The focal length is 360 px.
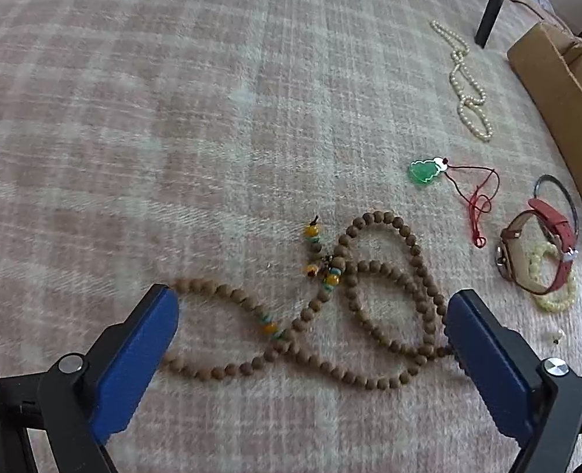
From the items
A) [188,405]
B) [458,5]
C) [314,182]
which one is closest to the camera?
[188,405]

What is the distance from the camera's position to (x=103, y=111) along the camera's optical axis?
0.558 feet

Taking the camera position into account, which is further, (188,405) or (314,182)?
(314,182)

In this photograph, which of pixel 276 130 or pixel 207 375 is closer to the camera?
pixel 207 375

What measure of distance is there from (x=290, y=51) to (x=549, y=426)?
0.244 metres

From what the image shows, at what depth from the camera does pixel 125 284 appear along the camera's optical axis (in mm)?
151

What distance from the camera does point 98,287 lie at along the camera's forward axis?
14.7 cm

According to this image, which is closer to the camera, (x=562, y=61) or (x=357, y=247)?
(x=357, y=247)

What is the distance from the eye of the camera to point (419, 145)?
0.735 feet

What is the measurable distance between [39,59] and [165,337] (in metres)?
0.195

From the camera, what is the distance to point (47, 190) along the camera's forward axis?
0.492 feet

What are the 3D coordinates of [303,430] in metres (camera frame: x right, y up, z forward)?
(0.005, -0.094, 0.154)

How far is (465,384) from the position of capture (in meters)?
0.181

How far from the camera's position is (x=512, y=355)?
0.074 meters

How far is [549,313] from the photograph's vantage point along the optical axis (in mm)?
218

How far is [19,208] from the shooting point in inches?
5.63

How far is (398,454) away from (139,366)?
0.481 ft

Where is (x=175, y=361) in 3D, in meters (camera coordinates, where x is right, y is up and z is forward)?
(-0.051, -0.057, 0.147)

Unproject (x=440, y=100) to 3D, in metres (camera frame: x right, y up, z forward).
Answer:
(0.118, 0.105, 0.249)

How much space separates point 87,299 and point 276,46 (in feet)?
0.641

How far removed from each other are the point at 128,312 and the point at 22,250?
0.063 metres

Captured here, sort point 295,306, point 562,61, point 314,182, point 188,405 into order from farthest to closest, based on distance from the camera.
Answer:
point 562,61 → point 314,182 → point 295,306 → point 188,405

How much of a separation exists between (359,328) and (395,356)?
26 millimetres
